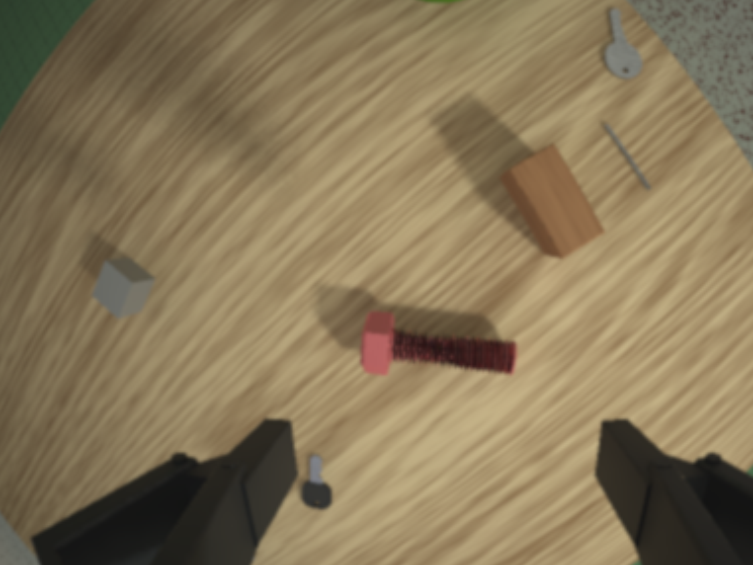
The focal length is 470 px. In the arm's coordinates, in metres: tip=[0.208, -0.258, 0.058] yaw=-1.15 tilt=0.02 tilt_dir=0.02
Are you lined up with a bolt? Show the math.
Bolt: at (425, 348)
Spot straight below the gripper: (444, 357)
Offset right in the picture ≈ -0.011 m
Offset up in the picture ≈ 0.005 m
Picture right, in the arm's axes = (cos(yaw), sin(yaw)) = (cos(-1.15), sin(-1.15)) = (0.408, -0.913)
Picture up, in the arm's axes = (-sin(yaw), cos(yaw)) = (0.913, 0.408)
Move = offset right * picture right + offset up * picture up = -0.011 * (0.408, -0.913) + 0.005 * (0.913, 0.408) = (0.000, 0.012) m
Target = tip + move = (0.208, -0.258) + (0.000, 0.012) = (0.208, -0.246) m
Length of the move = sqrt(0.000^2 + 0.012^2) = 0.012 m
Lined up (within 0.02 m)? 0.012 < 0.02, so yes
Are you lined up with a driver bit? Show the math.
Driver bit: at (627, 157)
Spot straight below the gripper: (444, 357)
Offset right in the picture ≈ 0.108 m
Offset up in the picture ≈ 0.114 m
Picture right, in the arm's axes = (cos(yaw), sin(yaw)) = (cos(-1.15), sin(-1.15)) = (0.408, -0.913)
Picture up, in the arm's axes = (-sin(yaw), cos(yaw)) = (0.913, 0.408)
Move = offset right * picture right + offset up * picture up = 0.108 * (0.408, -0.913) + 0.114 * (0.913, 0.408) = (0.148, -0.052) m
Target = tip + move = (0.208, -0.258) + (0.148, -0.052) = (0.356, -0.310) m
Length of the move = sqrt(0.148^2 + (-0.052)^2) = 0.157 m
Lined up (within 0.02 m)? 0.157 >= 0.02, so no
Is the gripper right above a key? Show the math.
Key: at (317, 486)
Spot straight below the gripper: (444, 357)
Offset right in the picture ≈ -0.085 m
Offset up in the picture ≈ -0.096 m
Picture right, in the arm's axes = (cos(yaw), sin(yaw)) = (cos(-1.15), sin(-1.15)) = (0.408, -0.913)
Picture up, in the arm's axes = (-sin(yaw), cos(yaw)) = (0.913, 0.408)
Move = offset right * picture right + offset up * picture up = -0.085 * (0.408, -0.913) + (-0.096) * (0.913, 0.408) = (-0.122, 0.038) m
Target = tip + move = (0.208, -0.258) + (-0.122, 0.038) = (0.086, -0.220) m
Length of the move = sqrt((-0.122)^2 + 0.038^2) = 0.128 m
Lined up (within 0.02 m)? 0.128 >= 0.02, so no
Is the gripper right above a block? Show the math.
Block: at (552, 202)
Spot straight below the gripper: (444, 357)
Offset right in the picture ≈ 0.052 m
Offset up in the picture ≈ 0.082 m
Picture right, in the arm's axes = (cos(yaw), sin(yaw)) = (cos(-1.15), sin(-1.15)) = (0.408, -0.913)
Picture up, in the arm's axes = (-sin(yaw), cos(yaw)) = (0.913, 0.408)
Move = offset right * picture right + offset up * picture up = 0.052 * (0.408, -0.913) + 0.082 * (0.913, 0.408) = (0.096, -0.014) m
Target = tip + move = (0.208, -0.258) + (0.096, -0.014) = (0.304, -0.272) m
Length of the move = sqrt(0.096^2 + (-0.014)^2) = 0.097 m
Lined up (within 0.02 m)? 0.097 >= 0.02, so no
